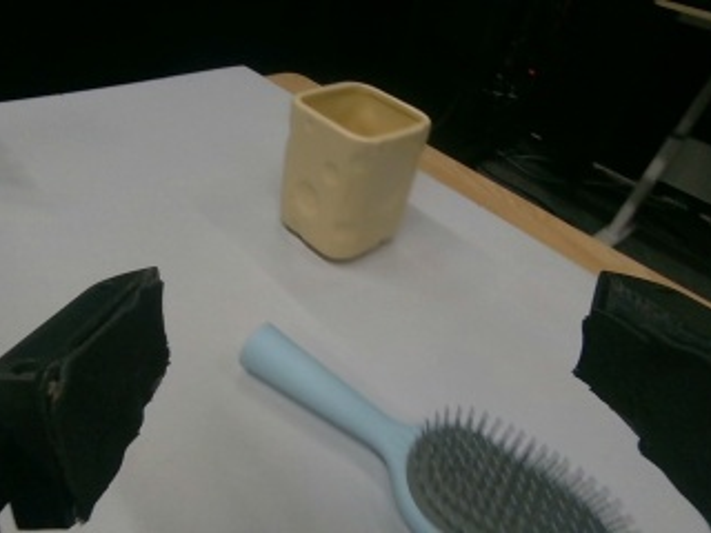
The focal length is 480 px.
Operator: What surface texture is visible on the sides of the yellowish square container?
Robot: Its sides have rounded, shallow indentations resembling the holes in cheese.
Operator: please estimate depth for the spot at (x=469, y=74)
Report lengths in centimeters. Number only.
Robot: 166.5
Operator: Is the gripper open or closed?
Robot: The gripper is open.
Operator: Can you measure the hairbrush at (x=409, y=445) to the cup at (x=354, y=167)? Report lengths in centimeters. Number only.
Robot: 17.9
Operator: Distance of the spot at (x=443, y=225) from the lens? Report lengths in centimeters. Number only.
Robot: 46.1
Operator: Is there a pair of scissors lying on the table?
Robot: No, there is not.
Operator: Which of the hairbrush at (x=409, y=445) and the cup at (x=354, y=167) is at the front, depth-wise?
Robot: hairbrush
